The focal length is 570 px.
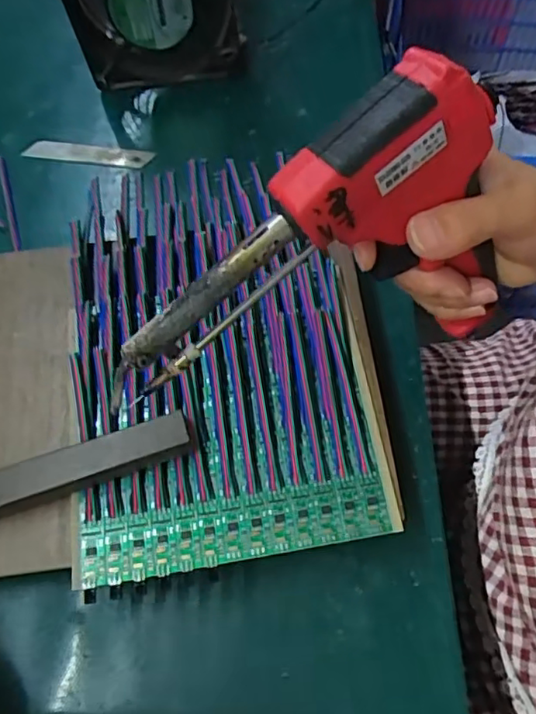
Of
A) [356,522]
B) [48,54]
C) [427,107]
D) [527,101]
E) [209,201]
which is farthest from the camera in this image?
[527,101]

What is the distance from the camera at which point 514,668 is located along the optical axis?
13.05 inches

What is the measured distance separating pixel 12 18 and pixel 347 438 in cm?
48.5

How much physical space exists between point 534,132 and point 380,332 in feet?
3.59

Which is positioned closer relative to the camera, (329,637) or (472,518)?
(329,637)

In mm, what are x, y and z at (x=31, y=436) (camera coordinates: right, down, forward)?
(-131, 45, 323)

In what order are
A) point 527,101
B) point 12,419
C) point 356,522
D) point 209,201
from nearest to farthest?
point 356,522
point 12,419
point 209,201
point 527,101

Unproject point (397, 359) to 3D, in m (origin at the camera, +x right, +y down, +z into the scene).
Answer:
(0.081, 0.002, 0.355)

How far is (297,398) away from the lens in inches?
12.51

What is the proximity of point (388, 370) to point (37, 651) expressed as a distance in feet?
0.82

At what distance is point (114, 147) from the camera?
1.508 ft

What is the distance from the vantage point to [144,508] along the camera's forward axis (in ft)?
0.97

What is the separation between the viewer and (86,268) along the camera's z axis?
35.8 cm

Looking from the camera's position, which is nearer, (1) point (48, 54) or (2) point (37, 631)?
(2) point (37, 631)

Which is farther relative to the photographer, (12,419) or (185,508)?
(12,419)

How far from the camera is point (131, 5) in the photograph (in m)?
0.42

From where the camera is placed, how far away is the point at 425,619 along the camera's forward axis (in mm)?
286

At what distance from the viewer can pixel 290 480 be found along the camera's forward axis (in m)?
0.30

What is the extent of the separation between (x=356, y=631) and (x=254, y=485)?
92 millimetres

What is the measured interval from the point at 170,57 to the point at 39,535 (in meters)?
0.37

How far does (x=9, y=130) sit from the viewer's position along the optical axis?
18.62 inches

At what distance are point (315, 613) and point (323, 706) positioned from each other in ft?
0.14

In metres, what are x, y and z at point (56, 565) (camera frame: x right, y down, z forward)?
(-0.107, 0.106, 0.289)
